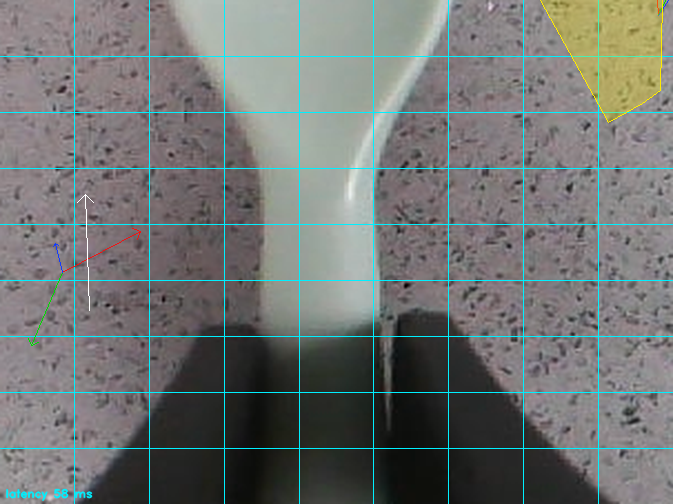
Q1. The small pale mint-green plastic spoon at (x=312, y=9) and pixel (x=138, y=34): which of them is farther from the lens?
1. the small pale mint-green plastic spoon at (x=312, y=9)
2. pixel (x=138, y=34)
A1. 2

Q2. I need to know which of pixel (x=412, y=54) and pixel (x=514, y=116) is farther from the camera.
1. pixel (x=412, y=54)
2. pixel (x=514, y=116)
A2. 2

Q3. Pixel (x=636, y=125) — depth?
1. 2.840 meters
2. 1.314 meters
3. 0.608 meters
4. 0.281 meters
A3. 4

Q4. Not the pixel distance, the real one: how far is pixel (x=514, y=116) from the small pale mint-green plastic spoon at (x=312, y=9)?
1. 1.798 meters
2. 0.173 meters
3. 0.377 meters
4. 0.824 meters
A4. 2

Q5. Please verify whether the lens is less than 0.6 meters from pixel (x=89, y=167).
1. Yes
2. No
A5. 1

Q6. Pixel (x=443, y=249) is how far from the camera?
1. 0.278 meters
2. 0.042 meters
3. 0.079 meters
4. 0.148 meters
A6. 1

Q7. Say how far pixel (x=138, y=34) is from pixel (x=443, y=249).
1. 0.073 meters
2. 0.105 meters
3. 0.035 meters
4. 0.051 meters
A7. 2

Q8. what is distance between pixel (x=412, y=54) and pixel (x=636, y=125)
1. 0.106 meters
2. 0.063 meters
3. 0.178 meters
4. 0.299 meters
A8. 3

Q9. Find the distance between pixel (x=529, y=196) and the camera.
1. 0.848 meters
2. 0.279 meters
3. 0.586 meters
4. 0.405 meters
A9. 2

